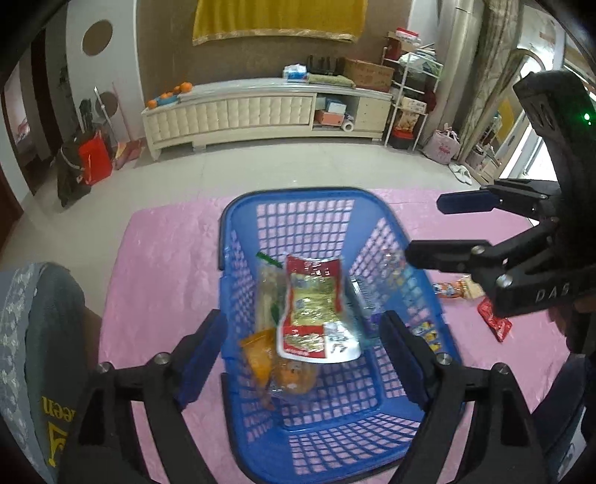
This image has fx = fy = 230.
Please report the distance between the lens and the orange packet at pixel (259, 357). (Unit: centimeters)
~19.0 cm
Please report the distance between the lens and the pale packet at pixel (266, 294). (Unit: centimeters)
~25.8 cm
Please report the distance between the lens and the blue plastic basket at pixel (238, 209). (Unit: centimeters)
~21.6 cm
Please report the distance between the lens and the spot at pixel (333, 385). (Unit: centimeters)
~22.6 cm
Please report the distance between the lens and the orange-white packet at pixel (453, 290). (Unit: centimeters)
~29.6 cm
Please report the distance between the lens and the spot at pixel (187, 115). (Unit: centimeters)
~106.5 cm
